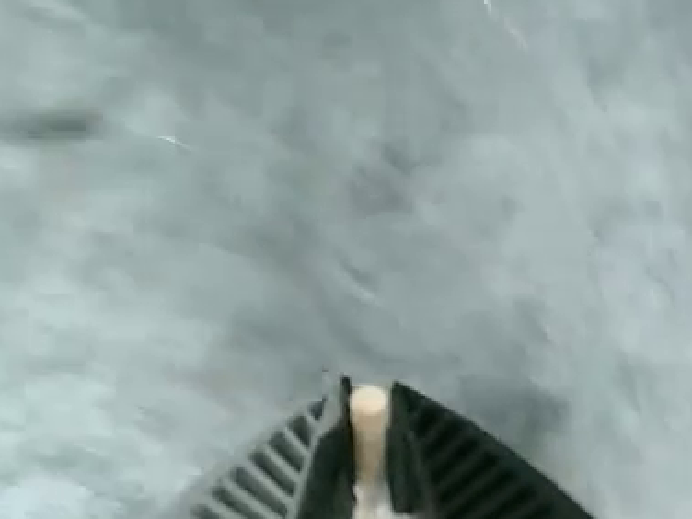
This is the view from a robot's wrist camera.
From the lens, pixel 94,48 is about 20 centimetres away.
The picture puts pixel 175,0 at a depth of 20 centimetres.
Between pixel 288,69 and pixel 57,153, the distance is 6 centimetres.
